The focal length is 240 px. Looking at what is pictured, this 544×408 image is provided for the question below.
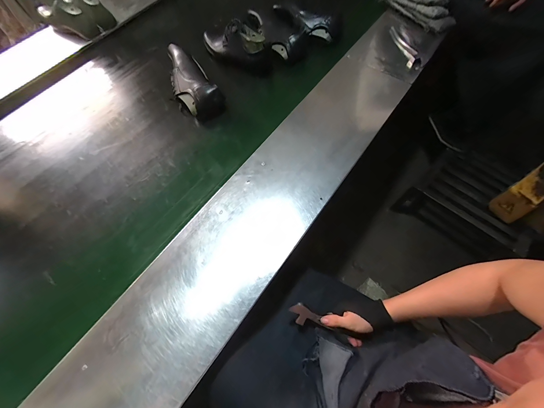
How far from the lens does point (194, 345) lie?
43.8cm

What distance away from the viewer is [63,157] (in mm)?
669

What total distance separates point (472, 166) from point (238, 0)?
1499 millimetres

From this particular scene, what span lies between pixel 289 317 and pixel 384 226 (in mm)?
942

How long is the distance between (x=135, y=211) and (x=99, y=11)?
77.4 cm

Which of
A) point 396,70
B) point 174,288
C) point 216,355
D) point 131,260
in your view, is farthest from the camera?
point 396,70

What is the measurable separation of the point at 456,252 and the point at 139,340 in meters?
1.390

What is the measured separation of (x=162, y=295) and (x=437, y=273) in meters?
1.358

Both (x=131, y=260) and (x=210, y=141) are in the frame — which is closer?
(x=131, y=260)

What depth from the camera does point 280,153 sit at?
599mm

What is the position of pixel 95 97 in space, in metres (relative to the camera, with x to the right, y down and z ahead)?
(-0.566, -0.342, 0.774)

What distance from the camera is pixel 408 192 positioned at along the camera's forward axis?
117.9cm

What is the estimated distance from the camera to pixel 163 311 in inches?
18.20

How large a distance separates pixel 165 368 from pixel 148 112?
668 mm

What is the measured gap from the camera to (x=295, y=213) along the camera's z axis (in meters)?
0.535

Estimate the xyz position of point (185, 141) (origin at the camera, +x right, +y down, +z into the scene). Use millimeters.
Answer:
(-241, -173, 670)

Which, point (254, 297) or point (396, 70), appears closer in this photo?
point (254, 297)

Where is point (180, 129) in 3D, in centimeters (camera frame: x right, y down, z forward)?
(-26.3, -21.4, 69.5)

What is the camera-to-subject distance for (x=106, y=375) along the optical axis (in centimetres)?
42.6

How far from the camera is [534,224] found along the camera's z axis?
38.64 inches

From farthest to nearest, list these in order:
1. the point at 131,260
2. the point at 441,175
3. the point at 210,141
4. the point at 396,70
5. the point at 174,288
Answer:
the point at 441,175, the point at 396,70, the point at 210,141, the point at 131,260, the point at 174,288

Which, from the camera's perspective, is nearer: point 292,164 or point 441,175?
point 292,164

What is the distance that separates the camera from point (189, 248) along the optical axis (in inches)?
20.22
